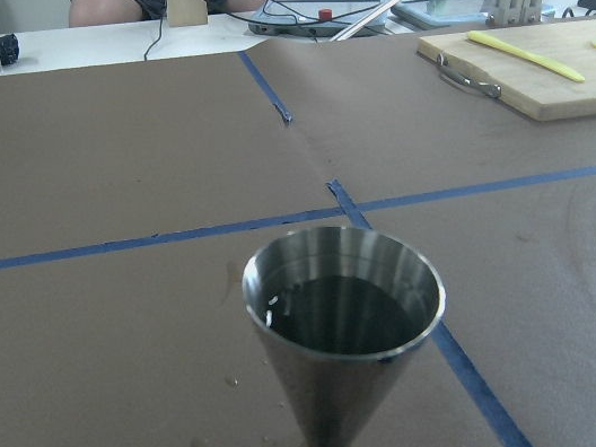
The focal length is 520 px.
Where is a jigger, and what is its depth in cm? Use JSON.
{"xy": [342, 299], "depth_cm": 14.5}
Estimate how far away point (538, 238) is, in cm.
32.6
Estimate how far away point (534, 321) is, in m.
0.27
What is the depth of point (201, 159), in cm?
43.9
